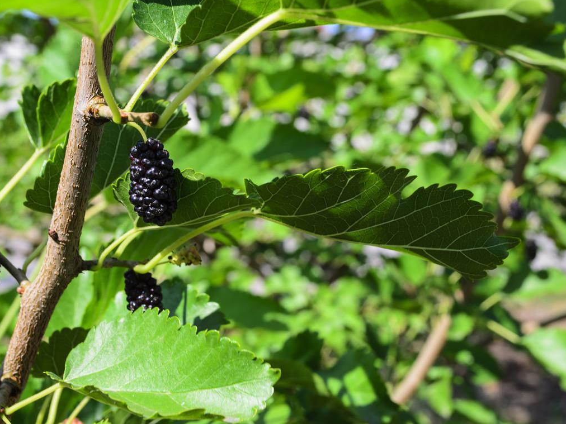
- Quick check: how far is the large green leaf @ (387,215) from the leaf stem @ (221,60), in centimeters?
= 6.1
